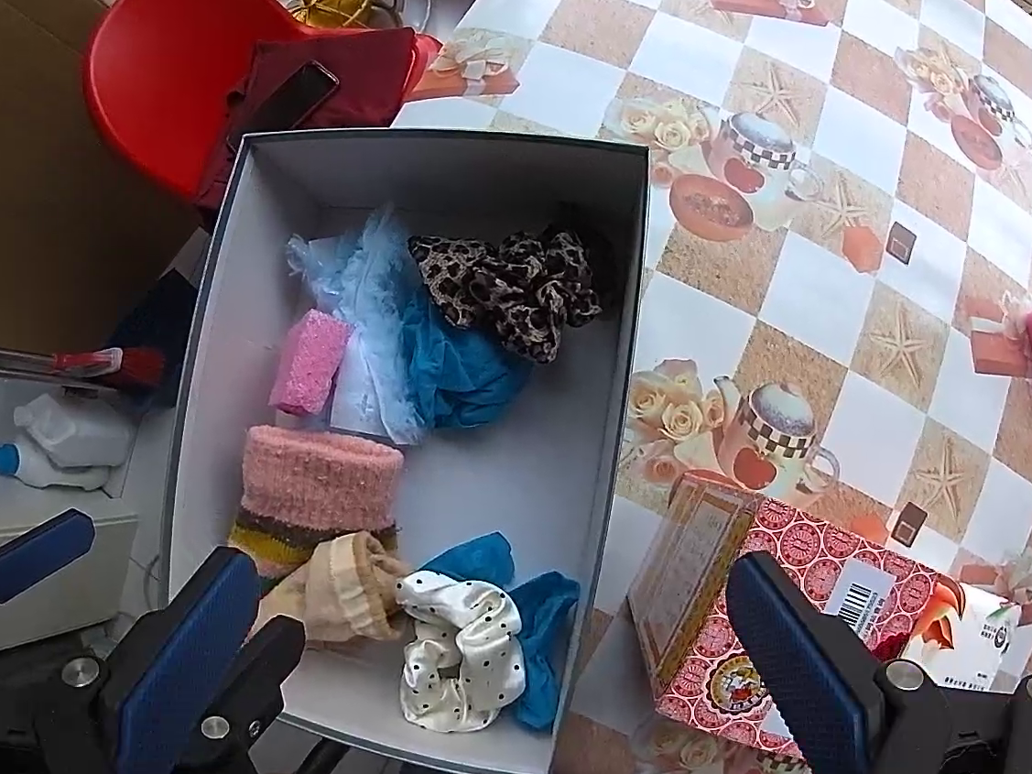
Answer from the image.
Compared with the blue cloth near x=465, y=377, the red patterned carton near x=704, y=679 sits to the right in the photo.
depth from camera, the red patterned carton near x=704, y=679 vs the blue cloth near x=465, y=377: closer
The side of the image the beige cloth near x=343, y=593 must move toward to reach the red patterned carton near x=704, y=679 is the right.
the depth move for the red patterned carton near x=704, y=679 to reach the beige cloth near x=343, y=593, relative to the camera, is farther
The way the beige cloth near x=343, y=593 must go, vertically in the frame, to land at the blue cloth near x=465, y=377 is up.
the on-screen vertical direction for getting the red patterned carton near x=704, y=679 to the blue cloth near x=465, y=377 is up
